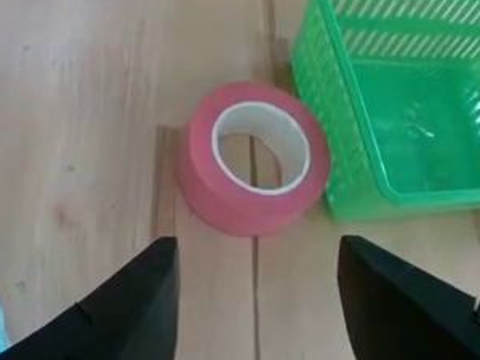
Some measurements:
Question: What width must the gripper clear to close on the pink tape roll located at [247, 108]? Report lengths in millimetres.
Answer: 60

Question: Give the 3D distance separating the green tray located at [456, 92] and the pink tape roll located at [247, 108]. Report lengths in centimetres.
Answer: 14.7

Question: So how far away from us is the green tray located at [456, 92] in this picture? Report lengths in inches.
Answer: 11.7

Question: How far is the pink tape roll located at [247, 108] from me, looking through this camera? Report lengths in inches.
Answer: 8.7

